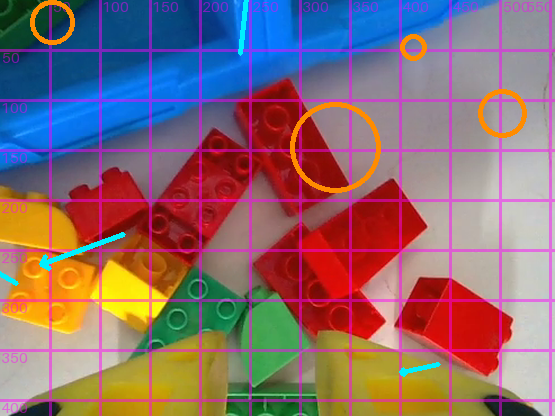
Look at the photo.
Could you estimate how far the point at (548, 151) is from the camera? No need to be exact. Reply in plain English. Roughly 27 cm from the viewpoint.
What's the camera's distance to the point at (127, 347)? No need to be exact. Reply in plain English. Roughly 22 cm.
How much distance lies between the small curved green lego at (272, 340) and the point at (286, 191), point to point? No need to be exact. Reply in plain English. Just about 7 cm.
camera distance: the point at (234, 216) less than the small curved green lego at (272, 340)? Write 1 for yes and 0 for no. 0
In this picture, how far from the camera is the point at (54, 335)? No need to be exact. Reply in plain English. Estimated at 21 cm.
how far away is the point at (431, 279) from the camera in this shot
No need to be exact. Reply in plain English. 24 cm or so.
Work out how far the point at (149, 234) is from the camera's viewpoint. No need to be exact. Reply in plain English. Approximately 20 cm.
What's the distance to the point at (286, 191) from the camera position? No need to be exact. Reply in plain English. The camera is 22 cm from the point at (286, 191).
